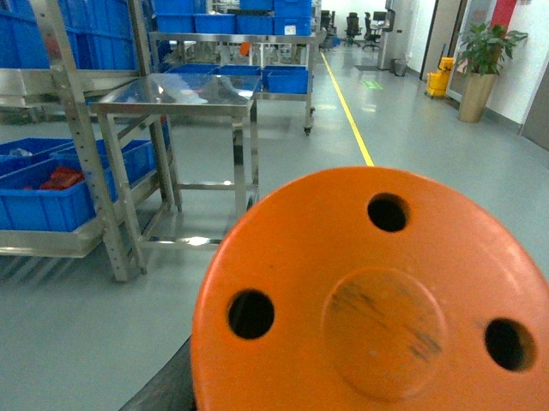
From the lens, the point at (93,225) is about 52.6 in away.
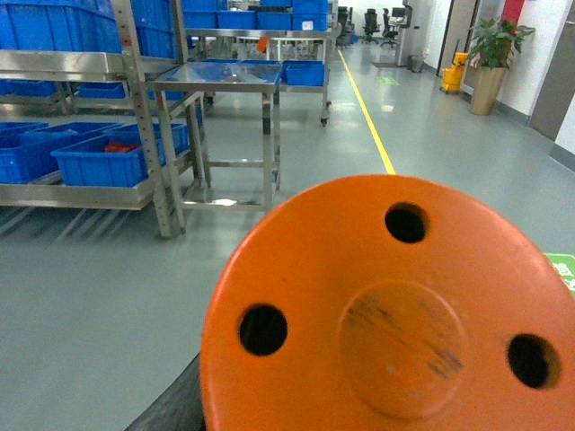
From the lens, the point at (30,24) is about 50.8 in away.
